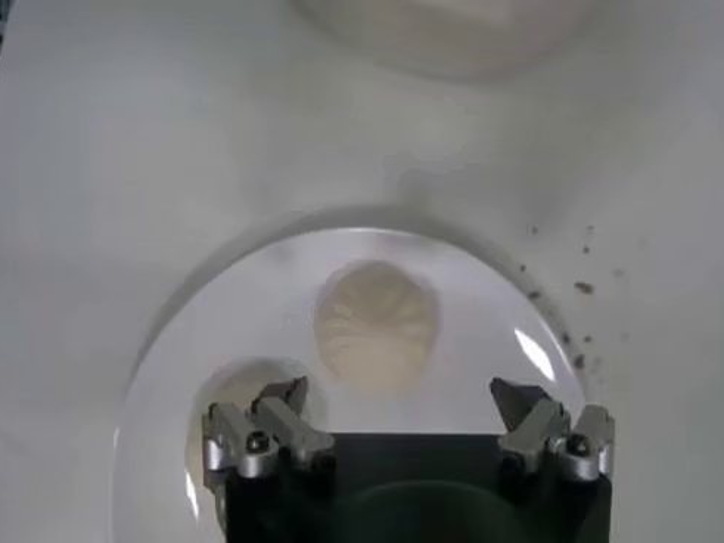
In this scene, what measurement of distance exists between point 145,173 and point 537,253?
0.299m

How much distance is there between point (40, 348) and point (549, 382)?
0.353 m

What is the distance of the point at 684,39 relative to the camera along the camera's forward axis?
1.330 feet

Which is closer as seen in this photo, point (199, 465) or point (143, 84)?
point (199, 465)

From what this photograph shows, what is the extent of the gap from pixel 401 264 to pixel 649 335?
0.681ft

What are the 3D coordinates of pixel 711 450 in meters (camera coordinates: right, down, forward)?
(0.271, 0.139, 0.361)

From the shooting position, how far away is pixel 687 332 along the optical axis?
0.372 metres

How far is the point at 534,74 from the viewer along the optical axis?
1.279ft

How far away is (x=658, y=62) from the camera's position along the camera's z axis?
0.401 metres

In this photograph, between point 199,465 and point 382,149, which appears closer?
point 199,465

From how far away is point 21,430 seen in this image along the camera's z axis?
0.323m

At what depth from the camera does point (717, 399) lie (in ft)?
1.205

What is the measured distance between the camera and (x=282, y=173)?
361 mm

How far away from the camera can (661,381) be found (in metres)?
0.366

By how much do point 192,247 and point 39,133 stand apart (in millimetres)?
136

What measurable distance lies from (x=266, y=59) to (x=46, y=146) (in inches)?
6.68

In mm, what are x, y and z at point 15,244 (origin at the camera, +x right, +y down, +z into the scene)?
(-239, -19, 339)

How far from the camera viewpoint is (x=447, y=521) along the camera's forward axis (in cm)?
12.5

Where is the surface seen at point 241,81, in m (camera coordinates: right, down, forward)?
(-0.091, -0.143, 0.368)

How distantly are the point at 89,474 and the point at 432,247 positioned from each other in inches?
10.87
